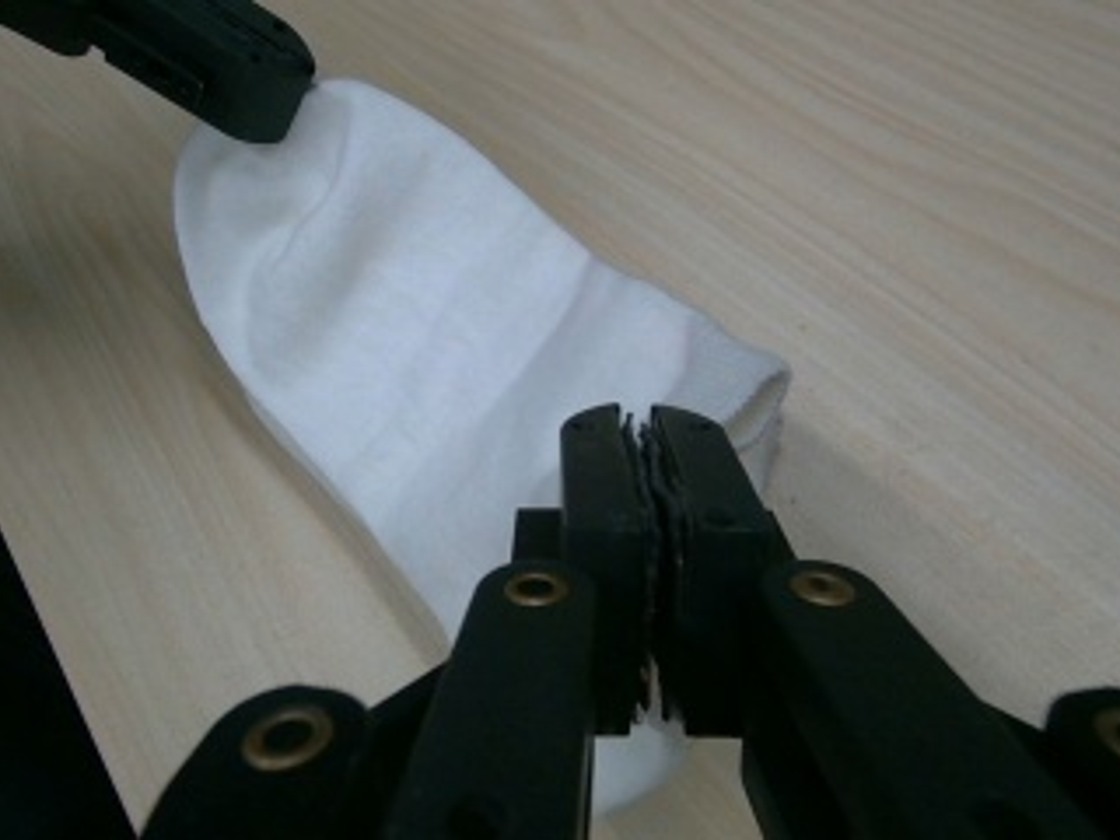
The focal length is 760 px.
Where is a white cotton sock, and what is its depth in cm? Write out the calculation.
Pixel: (425, 323)
Edge pixels: (303, 460), (561, 234)
Size in the image = sqrt((561 - 303)^2 + (460 - 234)^2) = 343 px
Actual size: about 8.1 cm
Depth = focal length * actual size / size in the image = 760 * 8.1 / 343 = 17.9 cm
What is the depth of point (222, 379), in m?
0.227
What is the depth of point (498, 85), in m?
0.259
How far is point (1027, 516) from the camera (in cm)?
16.9
